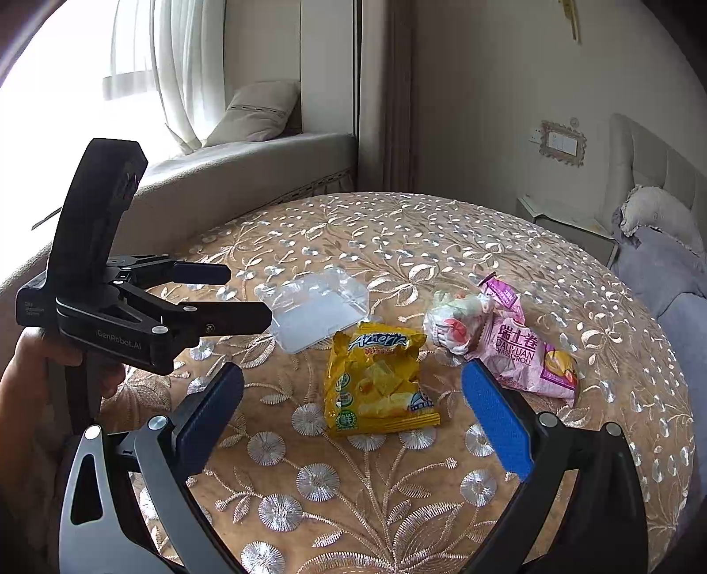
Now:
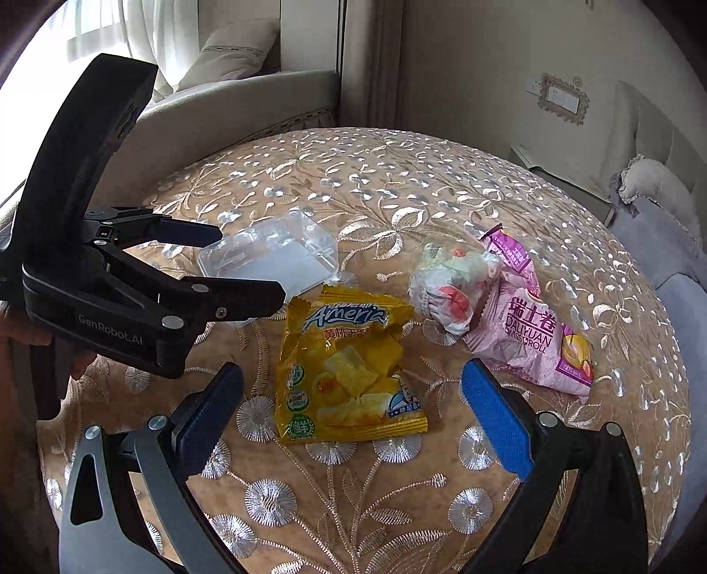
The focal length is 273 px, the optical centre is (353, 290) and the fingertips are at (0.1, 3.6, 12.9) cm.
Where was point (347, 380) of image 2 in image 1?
[380, 383]
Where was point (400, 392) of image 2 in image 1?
[418, 392]
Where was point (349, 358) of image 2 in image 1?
[382, 367]
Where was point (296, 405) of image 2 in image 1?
[343, 403]
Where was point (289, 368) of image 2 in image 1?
[337, 377]
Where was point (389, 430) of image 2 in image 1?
[411, 422]
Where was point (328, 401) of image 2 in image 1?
[367, 399]
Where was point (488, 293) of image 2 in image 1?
[483, 325]
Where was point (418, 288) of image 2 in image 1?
[430, 323]
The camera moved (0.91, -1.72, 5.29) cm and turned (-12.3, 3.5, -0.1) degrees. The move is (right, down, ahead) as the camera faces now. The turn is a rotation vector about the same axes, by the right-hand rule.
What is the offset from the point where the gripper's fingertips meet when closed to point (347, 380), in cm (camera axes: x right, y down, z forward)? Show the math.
Same point in image 1: (380, 383)
Lens distortion: small
With the camera's turn undone = (380, 383) rotated by (12.3, -3.5, 0.1) degrees = (362, 321)
Shift in y = 321 - 380 = -59 px
Pixels from centre = 321 - 290 = 31 px
Depth = (focal length * move down - pixels from centre * move ahead) / shift = (273 * (-1.72) - 31 * 5.29) / (-59) = (-469.56 - 163.99) / (-59) = -633.55 / (-59) = 10.7 cm
Right of the camera: about -0.2 cm
Down from the camera: about 3.7 cm
From the fingertips = (right, down, depth) - fingertips = (-0.2, 3.7, 10.7) - (0.1, 3.6, 12.9) = (-0.3, 0.1, -2.2) cm
Is that point where the fingertips would close? yes
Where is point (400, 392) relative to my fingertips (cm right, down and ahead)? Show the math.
Same point in image 1: (418, 392)
Lens distortion: small
With the camera's turn undone = (418, 392) rotated by (12.3, -3.5, 0.1) degrees = (397, 329)
Shift in y = 329 - 392 = -63 px
Pixels from centre = 329 - 290 = 39 px
Depth = (focal length * move down - pixels from centre * move ahead) / shift = (273 * (-1.72) - 39 * 5.29) / (-63) = (-469.56 - 206.31) / (-63) = -675.87 / (-63) = 10.7 cm
Right of the camera: about 2.0 cm
Down from the camera: about 4.3 cm
From the fingertips = (right, down, depth) - fingertips = (2.0, 4.3, 10.7) - (0.1, 3.6, 12.9) = (1.9, 0.7, -2.2) cm
Is that point where the fingertips would close? yes
